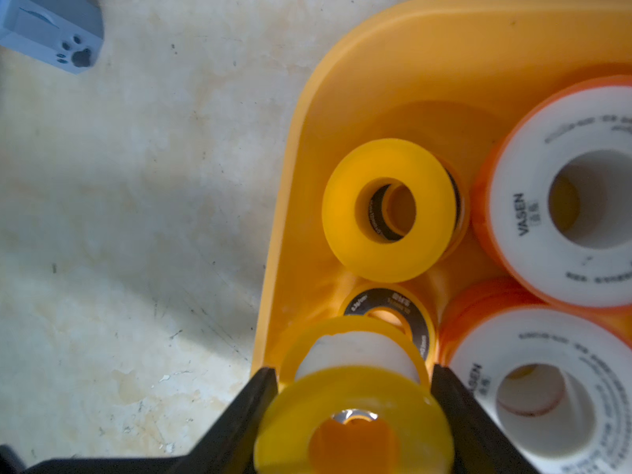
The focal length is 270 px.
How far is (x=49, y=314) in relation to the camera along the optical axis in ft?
0.95

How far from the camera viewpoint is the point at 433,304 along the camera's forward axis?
0.14m

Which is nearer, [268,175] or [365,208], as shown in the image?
[365,208]

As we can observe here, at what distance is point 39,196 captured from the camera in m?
0.29

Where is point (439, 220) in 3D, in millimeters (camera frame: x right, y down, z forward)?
(50, -6, 102)

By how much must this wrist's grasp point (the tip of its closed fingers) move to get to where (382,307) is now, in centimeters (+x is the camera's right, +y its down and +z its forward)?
(2.3, -1.5, 3.8)

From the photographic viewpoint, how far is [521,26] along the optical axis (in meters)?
0.08

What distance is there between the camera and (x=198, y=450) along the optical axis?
0.07 m

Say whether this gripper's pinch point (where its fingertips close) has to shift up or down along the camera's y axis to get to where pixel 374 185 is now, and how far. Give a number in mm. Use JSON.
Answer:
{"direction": "up", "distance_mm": 71}

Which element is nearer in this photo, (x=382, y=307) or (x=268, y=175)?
(x=382, y=307)

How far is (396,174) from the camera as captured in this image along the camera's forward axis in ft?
0.35

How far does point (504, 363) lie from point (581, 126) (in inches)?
3.19

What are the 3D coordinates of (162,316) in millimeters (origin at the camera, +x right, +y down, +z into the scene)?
(-123, 60, 232)

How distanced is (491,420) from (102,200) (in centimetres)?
30.7

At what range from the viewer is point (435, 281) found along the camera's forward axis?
5.58 inches

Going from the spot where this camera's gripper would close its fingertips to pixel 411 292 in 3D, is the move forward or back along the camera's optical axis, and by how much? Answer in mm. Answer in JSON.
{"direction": "forward", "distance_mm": 38}

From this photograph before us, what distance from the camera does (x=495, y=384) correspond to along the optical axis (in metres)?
0.09

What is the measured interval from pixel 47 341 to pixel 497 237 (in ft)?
1.31

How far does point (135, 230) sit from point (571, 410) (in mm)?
293

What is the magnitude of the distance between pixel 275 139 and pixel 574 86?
0.506ft

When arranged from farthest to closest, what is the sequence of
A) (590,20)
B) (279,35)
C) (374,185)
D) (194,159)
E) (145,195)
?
1. (145,195)
2. (194,159)
3. (279,35)
4. (374,185)
5. (590,20)

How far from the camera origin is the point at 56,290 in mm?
284

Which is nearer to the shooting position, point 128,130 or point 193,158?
point 193,158

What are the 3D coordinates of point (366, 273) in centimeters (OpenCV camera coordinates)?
(2.3, 1.4, 11.4)

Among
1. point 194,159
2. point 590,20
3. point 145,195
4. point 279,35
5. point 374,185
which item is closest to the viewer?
point 590,20

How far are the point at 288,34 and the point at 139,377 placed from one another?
11.02 inches

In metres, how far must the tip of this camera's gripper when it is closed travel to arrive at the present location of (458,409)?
0.04
